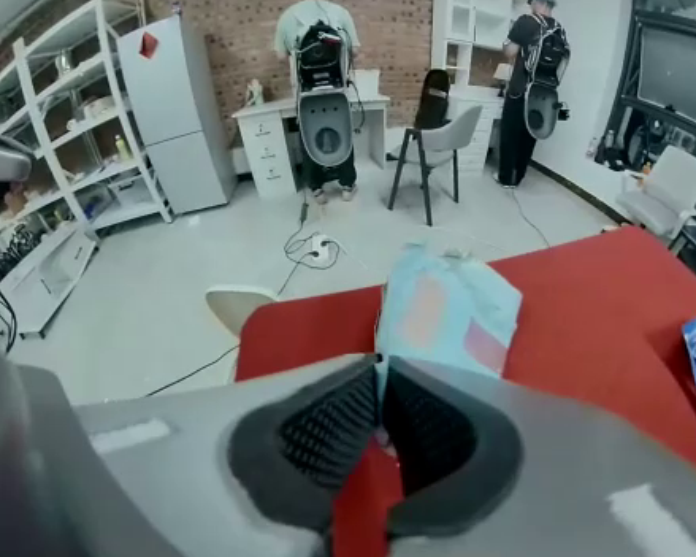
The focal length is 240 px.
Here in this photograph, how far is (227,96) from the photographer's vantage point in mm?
1715

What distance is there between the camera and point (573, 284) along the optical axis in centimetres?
19.2

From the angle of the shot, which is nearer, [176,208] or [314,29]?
[314,29]

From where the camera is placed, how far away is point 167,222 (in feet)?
6.202

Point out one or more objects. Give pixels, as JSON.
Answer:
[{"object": "pale blue packet", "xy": [444, 310]}]

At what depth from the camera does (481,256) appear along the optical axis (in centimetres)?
130.3

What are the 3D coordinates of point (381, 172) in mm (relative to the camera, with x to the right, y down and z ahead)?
(310, -1029, 2144)

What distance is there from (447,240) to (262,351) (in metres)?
1.448

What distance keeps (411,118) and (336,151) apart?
1.404 metres

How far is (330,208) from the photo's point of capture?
1.786 meters

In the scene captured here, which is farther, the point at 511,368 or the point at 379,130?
the point at 379,130

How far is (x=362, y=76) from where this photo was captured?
1.369 m

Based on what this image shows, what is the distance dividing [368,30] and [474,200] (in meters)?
1.831

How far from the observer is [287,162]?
181.1cm

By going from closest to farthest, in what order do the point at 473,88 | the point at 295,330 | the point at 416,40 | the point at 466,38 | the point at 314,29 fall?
the point at 295,330, the point at 314,29, the point at 466,38, the point at 416,40, the point at 473,88

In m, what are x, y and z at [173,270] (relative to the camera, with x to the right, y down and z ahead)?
(-1.177, -0.018, 1.474)

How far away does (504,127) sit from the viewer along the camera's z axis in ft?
4.816

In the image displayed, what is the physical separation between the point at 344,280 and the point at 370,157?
1600 mm
